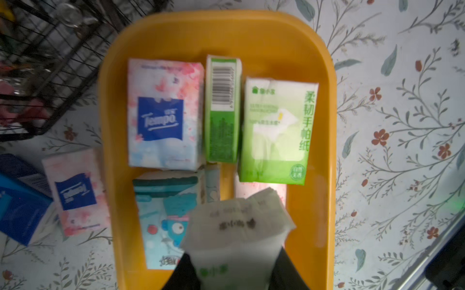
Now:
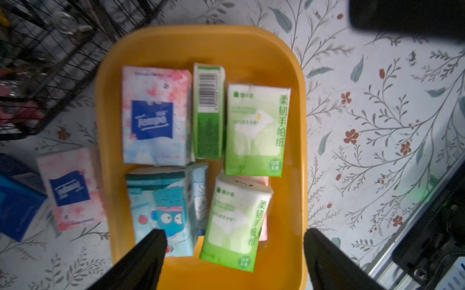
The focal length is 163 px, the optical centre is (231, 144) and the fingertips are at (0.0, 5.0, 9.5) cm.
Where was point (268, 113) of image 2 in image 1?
[291, 112]
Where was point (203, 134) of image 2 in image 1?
[216, 135]
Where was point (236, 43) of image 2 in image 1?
[254, 32]
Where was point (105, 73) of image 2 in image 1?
[109, 66]
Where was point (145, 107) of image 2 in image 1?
[152, 105]
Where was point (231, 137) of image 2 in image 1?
[248, 139]
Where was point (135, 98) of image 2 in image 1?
[142, 94]
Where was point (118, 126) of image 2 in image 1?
[123, 125]
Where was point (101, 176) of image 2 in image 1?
[105, 179]
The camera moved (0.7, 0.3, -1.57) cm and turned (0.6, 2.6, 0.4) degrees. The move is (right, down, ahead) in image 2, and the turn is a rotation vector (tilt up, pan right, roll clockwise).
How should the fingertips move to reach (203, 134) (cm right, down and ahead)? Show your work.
Match in image 1: (216, 135)
Lens distortion: small
Corrected for the turn = (216, 135) rotated by (-0.6, -2.6, -0.4) degrees = (208, 137)
Disparity in x = 208 - 203 = 5 px, too small to triangulate
Depth by eye ~ 13.6 cm
Right of the camera = (x - centre x) * depth / focal length = (203 - 231) * 13.6 / 163 = -2.3 cm
Down from the camera = (y - centre y) * depth / focal length = (134 - 144) * 13.6 / 163 = -0.8 cm
Offset = (right, down, depth) - fingertips = (-2.3, -0.8, 13.6) - (0.0, 5.0, 9.5) = (-2.3, -5.8, 4.1) cm
Between the fingers? no
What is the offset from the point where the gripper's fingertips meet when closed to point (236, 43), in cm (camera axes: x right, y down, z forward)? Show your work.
Match in image 1: (254, 32)
Lens distortion: small
Corrected for the turn = (254, 32) rotated by (-0.6, -2.6, -0.4) degrees = (246, 35)
Disparity in x = 246 - 236 = 10 px
Pixels from centre = 246 - 231 = 15 px
Depth = (focal length * move right - pixels from centre * move ahead) / disparity = (163 * 0.7 - 15 * (-1.57)) / 10 = (114.1 - (-23.55)) / 10 = 137.65 / 10 = 13.8 cm
Right of the camera ~ 0.4 cm
Down from the camera ~ -8.0 cm
Offset = (right, down, depth) - fingertips = (0.4, -8.0, 13.8) - (0.0, 5.0, 9.5) = (0.4, -13.0, 4.3) cm
Between the fingers? no
